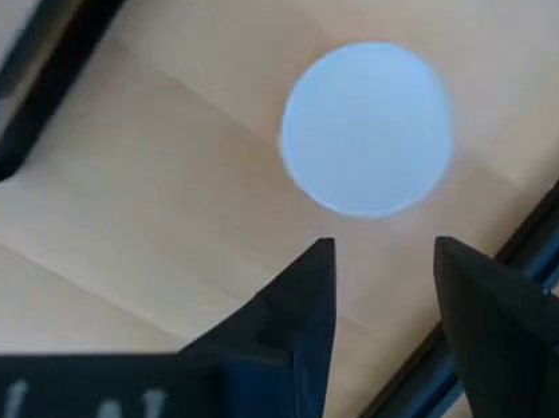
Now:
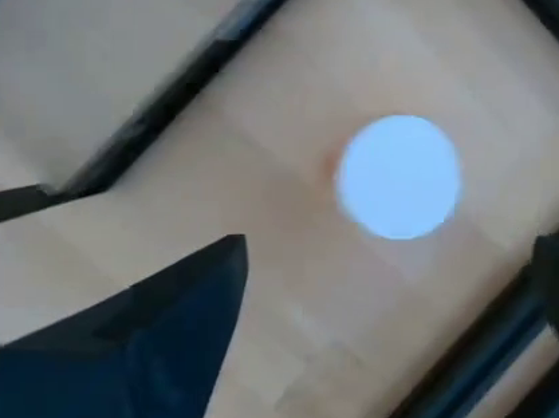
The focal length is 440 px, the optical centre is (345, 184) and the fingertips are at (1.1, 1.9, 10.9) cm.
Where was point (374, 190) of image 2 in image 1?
[330, 163]
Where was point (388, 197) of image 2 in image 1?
[351, 169]
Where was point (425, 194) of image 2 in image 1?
[404, 159]
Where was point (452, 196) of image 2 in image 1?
[443, 148]
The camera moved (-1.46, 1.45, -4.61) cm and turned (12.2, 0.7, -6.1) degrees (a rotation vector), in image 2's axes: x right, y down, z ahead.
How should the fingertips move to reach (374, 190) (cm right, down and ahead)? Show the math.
Match in image 1: (330, 163)
Lens distortion: small
Without the rotation = (330, 163) rotated by (-12.2, -0.7, 6.1) degrees = (322, 255)
Disparity in y = 255 - 190 = 65 px
Pixels from centre = 255 - 184 = 71 px
Depth = (focal length × move down - pixels from centre × move ahead) / disparity = (440 × 1.45 - 71 × (-4.61)) / 65 = (638 - (-327.31)) / 65 = 965.31 / 65 = 14.9 cm
Right of the camera = (x - centre x) × depth / focal length = (374 - 345) × 14.9 / 440 = 1.0 cm
Down from the camera = (y - centre y) × depth / focal length = (190 - 184) × 14.9 / 440 = 0.2 cm
Offset = (right, down, depth) - fingertips = (1.0, 0.2, 14.9) - (1.1, 1.9, 10.9) = (-0.1, -1.7, 4.0) cm
Between the fingers? no
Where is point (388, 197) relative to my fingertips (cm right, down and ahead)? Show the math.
Match in image 1: (351, 169)
Lens distortion: small
Without the rotation = (351, 169) rotated by (-12.2, -0.7, 6.1) degrees = (342, 264)
Disparity in y = 264 - 197 = 67 px
Pixels from centre = 264 - 184 = 80 px
Depth = (focal length × move down - pixels from centre × move ahead) / disparity = (440 × 1.45 - 80 × (-4.61)) / 67 = (638 - (-368.8)) / 67 = 1006.8 / 67 = 15.0 cm
Right of the camera = (x - centre x) × depth / focal length = (388 - 345) × 15.0 / 440 = 1.5 cm
Down from the camera = (y - centre y) × depth / focal length = (197 - 184) × 15.0 / 440 = 0.4 cm
Offset = (right, down, depth) - fingertips = (1.5, 0.4, 15.0) - (1.1, 1.9, 10.9) = (0.4, -1.5, 4.1) cm
Between the fingers? no
